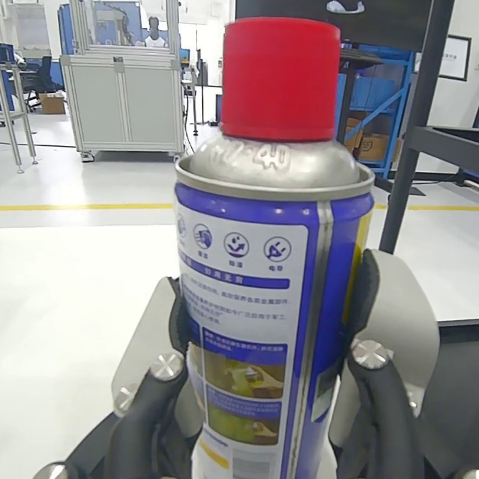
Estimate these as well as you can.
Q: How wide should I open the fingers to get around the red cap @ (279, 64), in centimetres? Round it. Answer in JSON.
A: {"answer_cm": 3}
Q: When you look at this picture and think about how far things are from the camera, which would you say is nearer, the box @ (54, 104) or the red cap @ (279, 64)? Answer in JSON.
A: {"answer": "red cap"}
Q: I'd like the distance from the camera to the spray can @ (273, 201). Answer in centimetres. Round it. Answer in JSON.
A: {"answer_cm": 8}
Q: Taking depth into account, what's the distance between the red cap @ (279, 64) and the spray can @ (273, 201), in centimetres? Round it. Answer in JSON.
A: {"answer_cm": 3}
